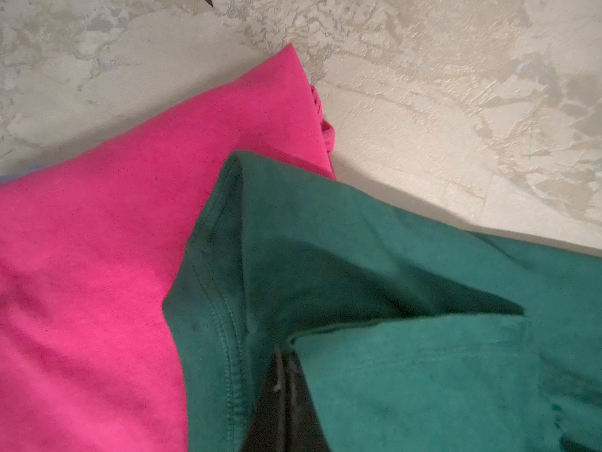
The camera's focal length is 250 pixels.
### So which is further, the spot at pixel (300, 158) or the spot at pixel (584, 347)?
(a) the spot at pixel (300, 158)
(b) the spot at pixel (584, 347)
(b)

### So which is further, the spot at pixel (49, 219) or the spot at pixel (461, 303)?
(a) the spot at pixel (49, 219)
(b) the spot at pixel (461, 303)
(b)

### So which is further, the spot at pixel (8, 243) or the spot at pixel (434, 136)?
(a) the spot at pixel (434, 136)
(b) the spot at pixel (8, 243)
(a)

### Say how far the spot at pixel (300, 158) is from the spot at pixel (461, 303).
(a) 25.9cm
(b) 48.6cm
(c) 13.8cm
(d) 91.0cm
(c)

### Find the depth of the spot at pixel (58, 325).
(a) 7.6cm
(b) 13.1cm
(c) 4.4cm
(b)

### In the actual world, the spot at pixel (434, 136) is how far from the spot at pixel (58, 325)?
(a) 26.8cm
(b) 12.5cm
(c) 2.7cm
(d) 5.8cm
(a)

